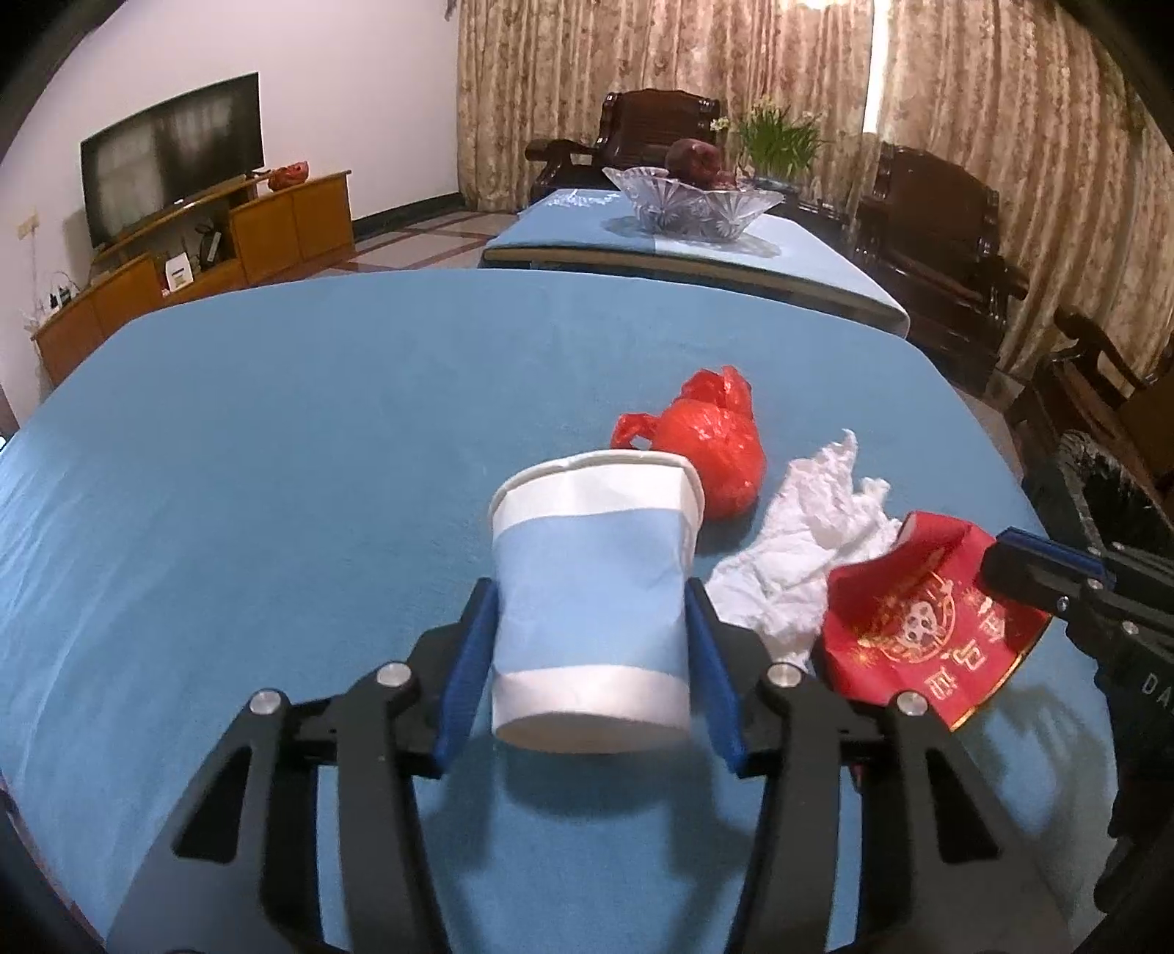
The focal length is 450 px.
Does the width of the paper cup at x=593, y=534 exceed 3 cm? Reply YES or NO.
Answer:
YES
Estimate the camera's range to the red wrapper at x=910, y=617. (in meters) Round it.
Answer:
~0.13 m
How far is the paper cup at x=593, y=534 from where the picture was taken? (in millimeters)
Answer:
~115 mm
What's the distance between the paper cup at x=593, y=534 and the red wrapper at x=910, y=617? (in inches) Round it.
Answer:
~5 in
